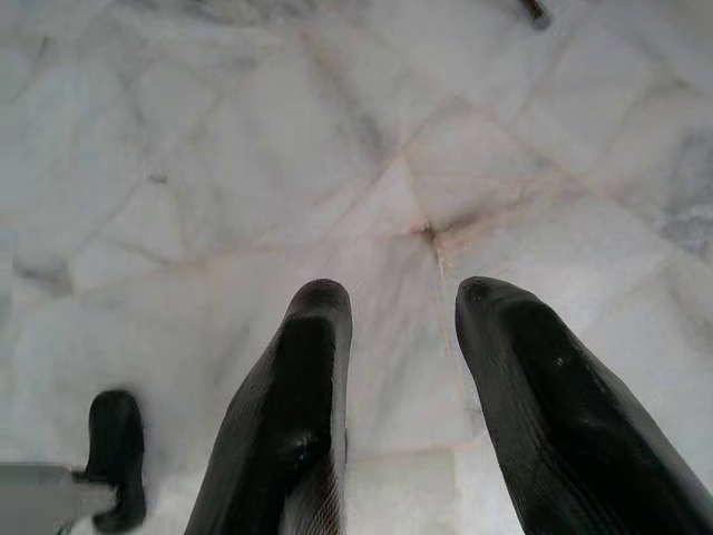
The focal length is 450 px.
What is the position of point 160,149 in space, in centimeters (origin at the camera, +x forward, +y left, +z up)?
(80.5, 35.2, 20.8)

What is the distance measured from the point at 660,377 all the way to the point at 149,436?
0.75 m

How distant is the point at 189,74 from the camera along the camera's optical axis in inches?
33.33

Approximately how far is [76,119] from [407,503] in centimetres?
87.9

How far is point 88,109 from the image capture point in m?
0.85

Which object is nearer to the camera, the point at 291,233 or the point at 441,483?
the point at 441,483

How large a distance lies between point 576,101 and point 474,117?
0.621ft

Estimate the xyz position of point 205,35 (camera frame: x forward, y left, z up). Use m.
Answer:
(0.864, 0.293, 0.446)

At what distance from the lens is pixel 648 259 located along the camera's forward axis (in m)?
0.68

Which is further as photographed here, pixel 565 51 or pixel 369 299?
pixel 565 51

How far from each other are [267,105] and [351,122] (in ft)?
0.52

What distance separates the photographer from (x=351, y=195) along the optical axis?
0.74m

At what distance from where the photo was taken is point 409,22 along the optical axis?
841 millimetres

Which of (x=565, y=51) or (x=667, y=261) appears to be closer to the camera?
(x=667, y=261)

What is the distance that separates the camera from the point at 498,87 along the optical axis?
2.589 ft

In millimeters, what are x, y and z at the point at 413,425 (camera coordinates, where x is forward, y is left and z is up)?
(644, -81, -228)

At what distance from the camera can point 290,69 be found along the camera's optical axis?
829mm

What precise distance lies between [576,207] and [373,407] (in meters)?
0.44

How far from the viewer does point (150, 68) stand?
0.85 metres

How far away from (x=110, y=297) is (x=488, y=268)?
1.976 feet

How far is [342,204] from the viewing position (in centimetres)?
73.3
